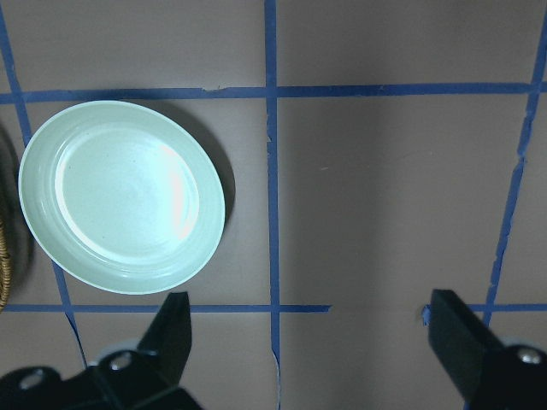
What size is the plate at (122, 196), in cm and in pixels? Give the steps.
True size ≈ 19.6 cm
Opposite edges: (28, 144), (214, 250)
Size in the image = sqrt((214 - 28)^2 + (250 - 144)^2) = 214 px
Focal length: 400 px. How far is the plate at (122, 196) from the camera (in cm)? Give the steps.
Distance = focal length * true size / size in the image = 400 * 19.6 / 214 = 36.6 cm
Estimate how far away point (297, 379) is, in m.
0.486
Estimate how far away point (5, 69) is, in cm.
36.3
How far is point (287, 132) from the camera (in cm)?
37.7
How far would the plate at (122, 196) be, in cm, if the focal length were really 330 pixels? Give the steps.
Distance = focal length * true size / size in the image = 330 * 19.6 / 214 = 30.2 cm
